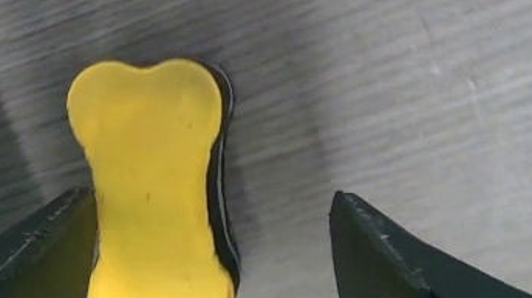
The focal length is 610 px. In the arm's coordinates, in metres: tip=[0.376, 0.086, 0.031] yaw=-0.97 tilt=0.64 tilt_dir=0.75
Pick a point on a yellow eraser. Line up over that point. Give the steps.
Yellow eraser: at (149, 124)
Going straight down, the gripper lands at: (210, 203)
Error right in the image ≈ -0.013 m
Error up in the image ≈ 0.022 m
Image right, in the arm's axes = (cos(yaw), sin(yaw)) = (cos(-0.97), sin(-0.97)) = (0.565, -0.825)
Image up, in the arm's axes = (-sin(yaw), cos(yaw)) = (0.825, 0.565)
Move = error right × image right + error up × image up = -0.013 × (0.565, -0.825) + 0.022 × (0.825, 0.565) = (0.011, 0.023) m
Target = tip + move = (0.376, 0.086) + (0.011, 0.023) = (0.387, 0.109) m
Distance to move = √(0.011² + 0.023²) = 0.025 m
Lined up before the move (within 0.02 m)? 0.025 ≥ 0.02, so no
